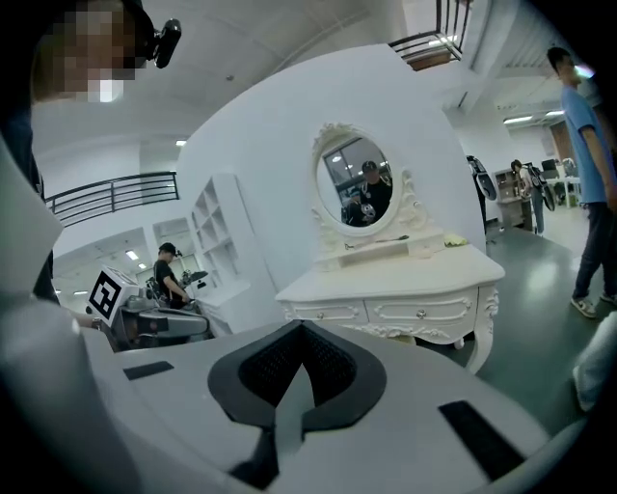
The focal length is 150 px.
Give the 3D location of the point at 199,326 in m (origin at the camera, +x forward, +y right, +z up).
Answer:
(0.166, -0.159, -0.119)

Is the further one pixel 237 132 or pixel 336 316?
pixel 237 132

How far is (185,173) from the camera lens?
2028 millimetres

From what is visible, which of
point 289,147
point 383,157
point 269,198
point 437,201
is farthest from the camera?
point 269,198

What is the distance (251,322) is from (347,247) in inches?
38.79

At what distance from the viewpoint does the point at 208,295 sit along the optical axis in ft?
4.529

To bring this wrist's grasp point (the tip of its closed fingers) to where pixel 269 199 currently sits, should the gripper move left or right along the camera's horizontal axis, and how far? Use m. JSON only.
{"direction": "left", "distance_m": 0.309}

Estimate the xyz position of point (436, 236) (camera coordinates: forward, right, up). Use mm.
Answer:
(541, 586, 35)

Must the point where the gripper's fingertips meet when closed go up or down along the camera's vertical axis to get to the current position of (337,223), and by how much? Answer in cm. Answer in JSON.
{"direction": "up", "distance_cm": 18.8}

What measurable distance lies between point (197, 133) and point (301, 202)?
2.282 meters

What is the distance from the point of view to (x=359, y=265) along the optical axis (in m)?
0.796

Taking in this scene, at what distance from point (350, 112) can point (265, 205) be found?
904mm

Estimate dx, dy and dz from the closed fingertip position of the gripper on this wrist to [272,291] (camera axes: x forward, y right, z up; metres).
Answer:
(1.193, -0.328, -0.388)

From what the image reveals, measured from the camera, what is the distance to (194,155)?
5.691 ft

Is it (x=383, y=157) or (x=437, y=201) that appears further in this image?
(x=383, y=157)

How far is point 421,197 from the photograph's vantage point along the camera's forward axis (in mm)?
620

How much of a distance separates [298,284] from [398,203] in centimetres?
73.6

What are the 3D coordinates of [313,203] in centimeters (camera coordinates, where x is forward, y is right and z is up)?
(95.0, 3.7, 27.7)

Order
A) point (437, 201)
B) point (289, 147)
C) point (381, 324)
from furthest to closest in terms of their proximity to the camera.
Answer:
1. point (289, 147)
2. point (437, 201)
3. point (381, 324)

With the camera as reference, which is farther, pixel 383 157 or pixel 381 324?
pixel 383 157

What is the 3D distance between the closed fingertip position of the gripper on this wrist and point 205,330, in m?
0.176

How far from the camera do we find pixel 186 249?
2.605 m

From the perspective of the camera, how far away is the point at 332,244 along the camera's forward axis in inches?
37.59

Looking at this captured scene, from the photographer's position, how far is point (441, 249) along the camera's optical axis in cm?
53.6

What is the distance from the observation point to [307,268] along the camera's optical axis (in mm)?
1100

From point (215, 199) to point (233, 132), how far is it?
28.48 inches

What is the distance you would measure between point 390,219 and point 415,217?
129mm
